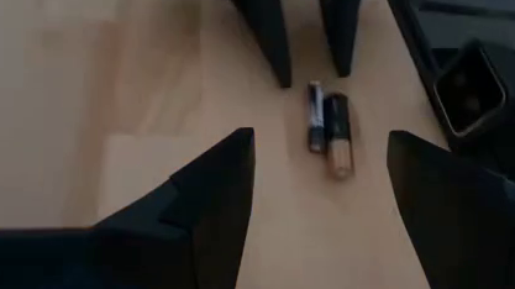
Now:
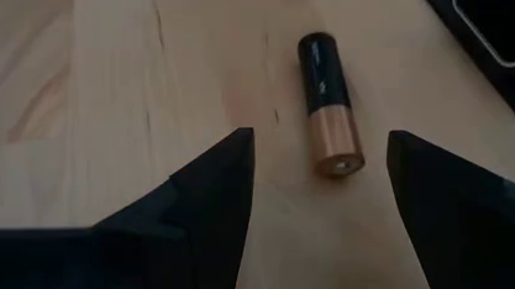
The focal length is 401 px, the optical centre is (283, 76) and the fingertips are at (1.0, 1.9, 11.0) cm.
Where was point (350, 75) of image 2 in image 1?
[356, 119]
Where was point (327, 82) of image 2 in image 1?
[339, 124]
